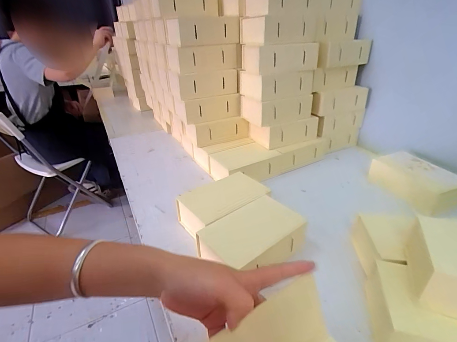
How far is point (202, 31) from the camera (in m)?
0.651
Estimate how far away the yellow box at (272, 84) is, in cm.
68.8
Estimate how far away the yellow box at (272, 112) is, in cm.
70.2
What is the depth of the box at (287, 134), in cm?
72.5
